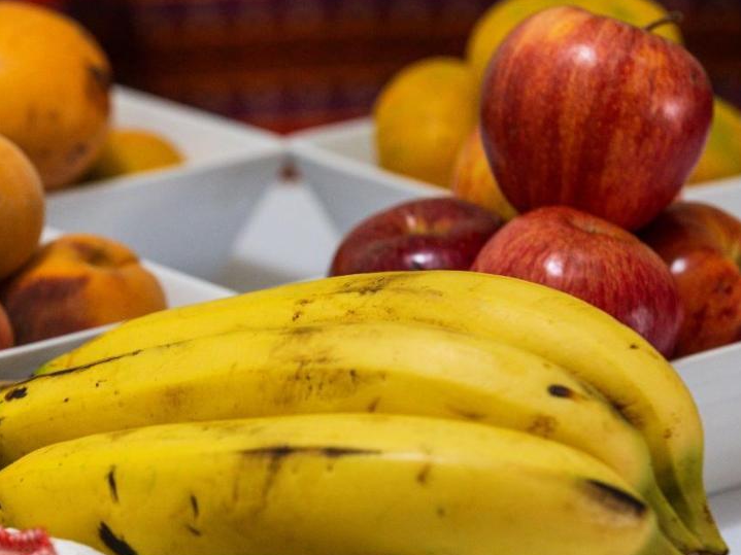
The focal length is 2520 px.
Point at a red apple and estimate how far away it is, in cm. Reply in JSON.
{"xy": [594, 116], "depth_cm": 84.2}
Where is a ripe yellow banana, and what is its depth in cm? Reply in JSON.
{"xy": [350, 505], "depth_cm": 64.4}
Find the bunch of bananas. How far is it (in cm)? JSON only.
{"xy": [375, 441], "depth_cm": 64.6}
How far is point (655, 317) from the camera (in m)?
0.784
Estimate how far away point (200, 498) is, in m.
0.656
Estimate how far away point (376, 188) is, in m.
1.019
